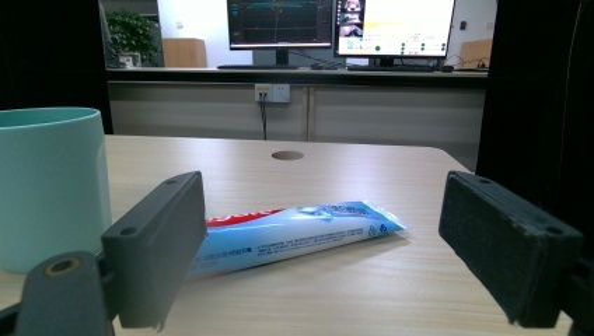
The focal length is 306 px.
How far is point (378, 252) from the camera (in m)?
0.229
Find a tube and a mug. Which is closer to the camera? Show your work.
Tube: at (294, 231), depth ≈ 21.4 cm
Mug: at (53, 182), depth ≈ 18.6 cm
Depths: 18.6 < 21.4
Closer to the camera: mug
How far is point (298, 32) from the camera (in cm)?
168.3
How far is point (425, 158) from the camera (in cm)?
45.8
